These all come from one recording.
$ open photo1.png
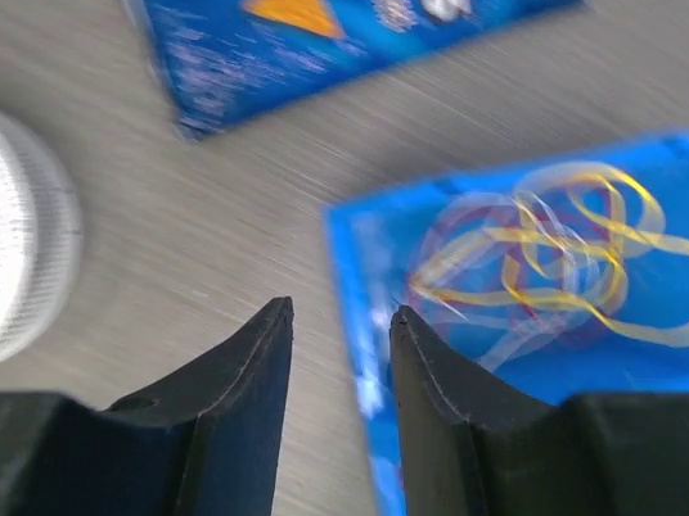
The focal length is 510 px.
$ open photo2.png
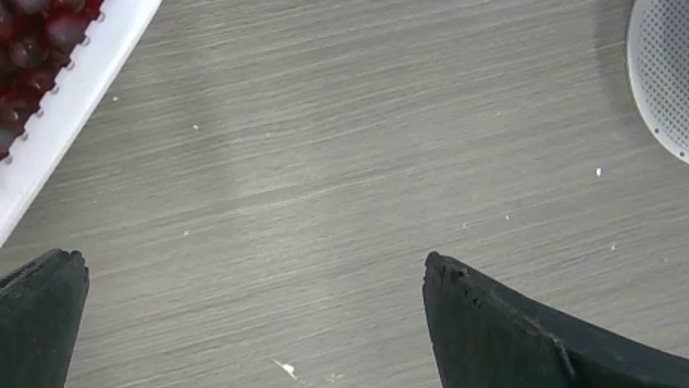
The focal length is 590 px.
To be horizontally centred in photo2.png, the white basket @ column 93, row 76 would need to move right.
